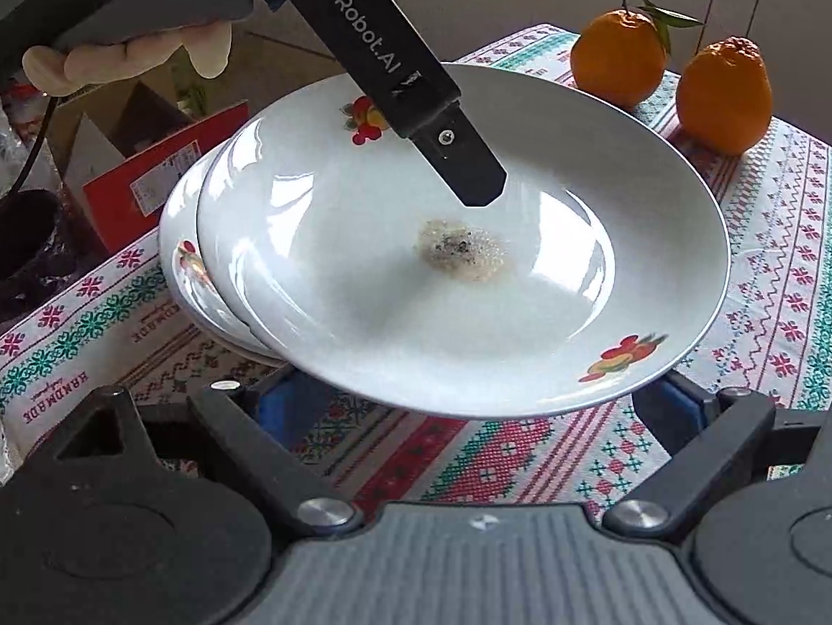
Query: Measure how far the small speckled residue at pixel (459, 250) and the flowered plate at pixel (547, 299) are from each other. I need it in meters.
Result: 0.033 m
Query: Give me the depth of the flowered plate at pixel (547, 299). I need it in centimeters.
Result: 16.5 cm
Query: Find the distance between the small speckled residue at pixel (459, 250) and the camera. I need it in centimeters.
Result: 17.7 cm
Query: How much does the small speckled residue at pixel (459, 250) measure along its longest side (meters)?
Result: 0.030 m
